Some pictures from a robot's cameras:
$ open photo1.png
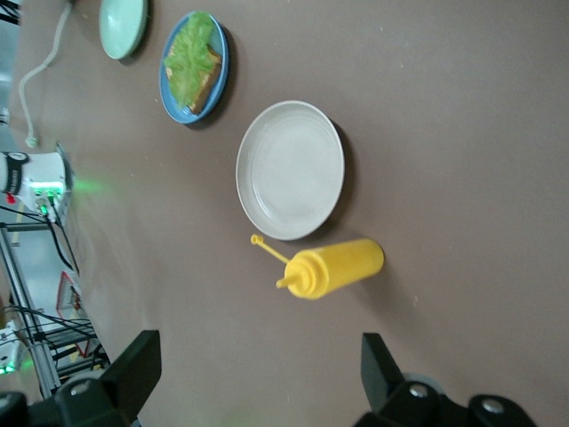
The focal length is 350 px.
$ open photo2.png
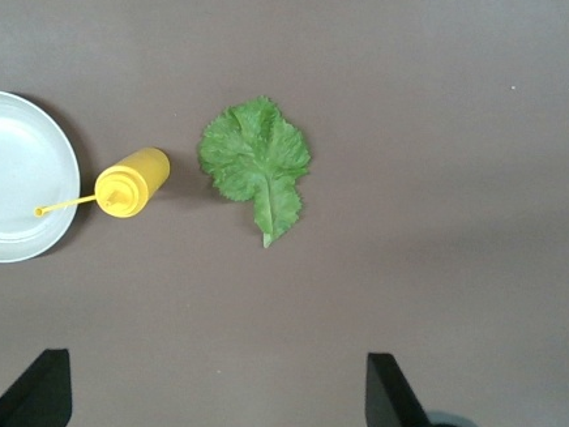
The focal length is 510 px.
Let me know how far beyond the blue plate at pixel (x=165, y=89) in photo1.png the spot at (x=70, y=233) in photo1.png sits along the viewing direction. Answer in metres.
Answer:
0.385 m
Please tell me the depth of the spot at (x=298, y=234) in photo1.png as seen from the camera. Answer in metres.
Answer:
0.488 m
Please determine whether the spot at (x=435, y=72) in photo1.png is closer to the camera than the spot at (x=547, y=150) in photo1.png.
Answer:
no
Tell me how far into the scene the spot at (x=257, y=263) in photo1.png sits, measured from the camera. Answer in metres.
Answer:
0.570 m
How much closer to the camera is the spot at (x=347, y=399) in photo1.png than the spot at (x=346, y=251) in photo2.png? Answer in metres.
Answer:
0.146 m
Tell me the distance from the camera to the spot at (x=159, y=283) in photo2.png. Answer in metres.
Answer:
0.613 m
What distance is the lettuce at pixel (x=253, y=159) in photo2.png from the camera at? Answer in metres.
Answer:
0.564 m
